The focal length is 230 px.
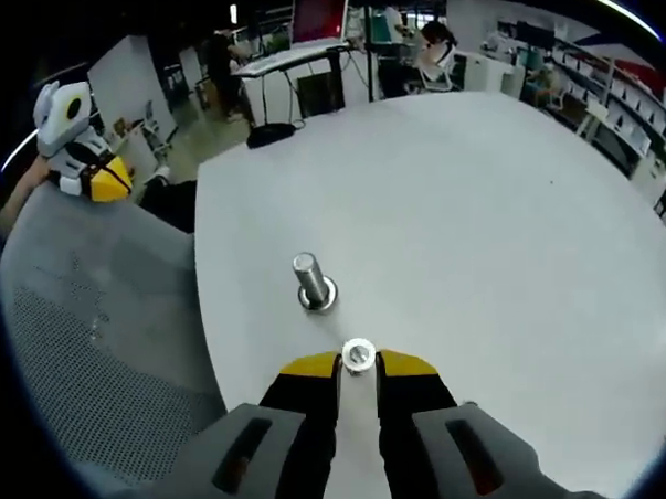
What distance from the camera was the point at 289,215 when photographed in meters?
0.309

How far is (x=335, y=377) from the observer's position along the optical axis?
8.4 cm

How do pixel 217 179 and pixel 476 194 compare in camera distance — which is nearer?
pixel 476 194

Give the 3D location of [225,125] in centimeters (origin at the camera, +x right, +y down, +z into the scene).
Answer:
(-174.2, -196.7, 306.4)

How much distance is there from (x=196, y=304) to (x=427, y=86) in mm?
2510

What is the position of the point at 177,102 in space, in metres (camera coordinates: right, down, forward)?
(-3.152, -2.887, 3.149)

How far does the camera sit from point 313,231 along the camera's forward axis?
285mm

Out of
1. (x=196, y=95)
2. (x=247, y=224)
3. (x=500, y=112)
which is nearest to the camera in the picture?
(x=247, y=224)

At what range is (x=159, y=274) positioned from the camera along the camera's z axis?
0.241m

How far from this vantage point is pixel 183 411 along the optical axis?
0.542 feet

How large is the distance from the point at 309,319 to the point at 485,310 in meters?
0.175

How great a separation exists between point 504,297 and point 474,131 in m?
0.406

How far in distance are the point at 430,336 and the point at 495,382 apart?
82 mm

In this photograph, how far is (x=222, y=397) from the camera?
17.5cm

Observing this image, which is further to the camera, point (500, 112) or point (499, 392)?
point (500, 112)

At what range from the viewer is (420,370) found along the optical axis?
8.0cm

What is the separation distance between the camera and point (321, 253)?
0.862 ft

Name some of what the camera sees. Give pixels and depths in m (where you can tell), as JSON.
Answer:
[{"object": "grey mesh chair", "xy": [90, 315]}, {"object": "short threaded stud", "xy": [309, 278], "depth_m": 0.180}, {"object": "white table", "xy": [476, 205], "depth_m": 0.273}, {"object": "small silver washer", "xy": [358, 356]}]
